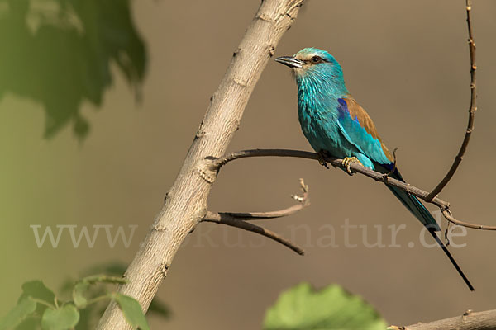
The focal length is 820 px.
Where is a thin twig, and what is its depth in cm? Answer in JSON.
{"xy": [263, 215], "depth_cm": 93.8}
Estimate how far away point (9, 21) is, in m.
0.776
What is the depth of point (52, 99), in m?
0.832
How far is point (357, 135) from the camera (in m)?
1.261
